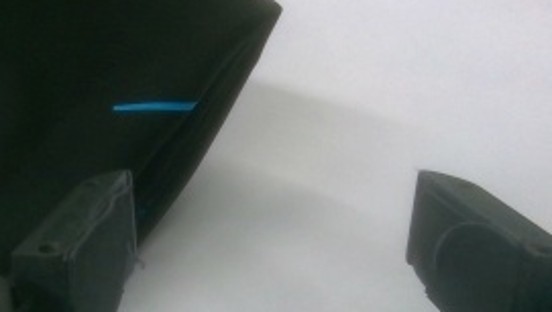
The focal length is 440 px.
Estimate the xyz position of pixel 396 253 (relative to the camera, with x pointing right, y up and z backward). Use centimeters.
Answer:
(4.9, -4.0, -18.5)

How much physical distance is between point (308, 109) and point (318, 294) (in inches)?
5.13

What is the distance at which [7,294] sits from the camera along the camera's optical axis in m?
0.060

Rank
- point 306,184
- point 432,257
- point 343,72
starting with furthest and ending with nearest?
point 343,72
point 306,184
point 432,257

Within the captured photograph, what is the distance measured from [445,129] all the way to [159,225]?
6.18 inches

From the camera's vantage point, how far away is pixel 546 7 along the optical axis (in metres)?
0.343

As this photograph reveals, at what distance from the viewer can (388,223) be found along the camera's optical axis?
0.198 meters

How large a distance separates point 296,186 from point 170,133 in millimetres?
82

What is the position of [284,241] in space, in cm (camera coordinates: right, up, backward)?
(0.3, -3.8, -19.6)

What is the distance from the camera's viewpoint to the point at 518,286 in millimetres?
69

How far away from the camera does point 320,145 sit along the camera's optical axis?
9.68 inches

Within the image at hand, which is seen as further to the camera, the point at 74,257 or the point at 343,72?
the point at 343,72

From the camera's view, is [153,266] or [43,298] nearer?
[43,298]

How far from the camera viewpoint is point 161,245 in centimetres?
20.0

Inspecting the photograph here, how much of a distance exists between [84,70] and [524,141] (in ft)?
0.683

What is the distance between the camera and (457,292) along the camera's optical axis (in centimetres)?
8.2

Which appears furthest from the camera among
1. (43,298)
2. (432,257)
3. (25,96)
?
(25,96)

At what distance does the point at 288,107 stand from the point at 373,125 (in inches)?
2.16

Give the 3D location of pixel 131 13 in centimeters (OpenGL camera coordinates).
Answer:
(-5.6, 5.5, -16.8)

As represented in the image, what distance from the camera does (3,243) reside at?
0.159 metres

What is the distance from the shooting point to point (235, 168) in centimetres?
23.8

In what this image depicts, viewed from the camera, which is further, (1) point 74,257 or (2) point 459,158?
(2) point 459,158

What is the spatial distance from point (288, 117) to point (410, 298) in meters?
0.134
